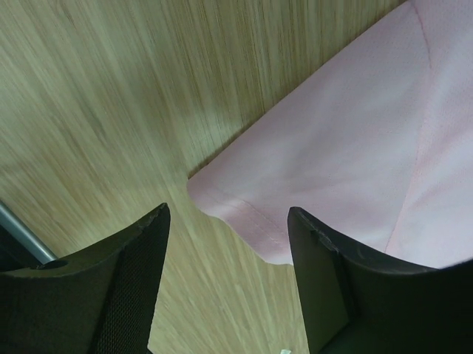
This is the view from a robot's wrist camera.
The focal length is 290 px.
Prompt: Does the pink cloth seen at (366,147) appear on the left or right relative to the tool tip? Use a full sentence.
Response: Relative to the gripper, the pink cloth seen at (366,147) is on the right.

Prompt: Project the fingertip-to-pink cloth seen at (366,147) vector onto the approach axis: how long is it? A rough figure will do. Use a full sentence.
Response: Only counting the approach direction, the pink cloth seen at (366,147) is forward of the fingertip plane by 29 mm.

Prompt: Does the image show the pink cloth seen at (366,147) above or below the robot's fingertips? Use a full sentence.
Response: In the image, the pink cloth seen at (366,147) is above the robot's fingertips.

